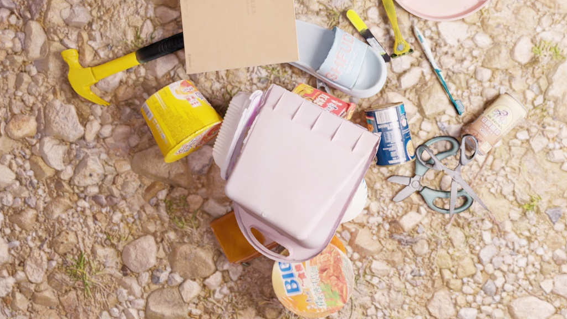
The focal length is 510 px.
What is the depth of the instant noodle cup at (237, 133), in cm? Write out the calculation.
Edge pixels: (259, 90), (221, 177)
True size parallel to the image plane: about 17.9 cm
Size in the image = sqrt((259 - 221)^2 + (177 - 90)^2) = 95 px
Depth = focal length * true size / size in the image = 510 * 17.9 / 95 = 96.1 cm
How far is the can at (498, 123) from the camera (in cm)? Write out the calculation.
Edge pixels: (478, 151), (525, 107)
True size parallel to the image plane: about 11.9 cm
Size in the image = sqrt((525 - 478)^2 + (151 - 107)^2) = 64 px
Depth = focal length * true size / size in the image = 510 * 11.9 / 64 = 94.8 cm
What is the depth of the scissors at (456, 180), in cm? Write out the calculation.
Edge pixels: (441, 136), (451, 215)
True size parallel to the image plane: about 14.8 cm
Size in the image = sqrt((451 - 441)^2 + (215 - 136)^2) = 80 px
Depth = focal length * true size / size in the image = 510 * 14.8 / 80 = 94.3 cm
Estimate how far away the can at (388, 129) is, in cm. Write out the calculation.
Edge pixels: (382, 105), (396, 164)
True size parallel to the image plane: about 11.5 cm
Size in the image = sqrt((396 - 382)^2 + (164 - 105)^2) = 61 px
Depth = focal length * true size / size in the image = 510 * 11.5 / 61 = 96.1 cm
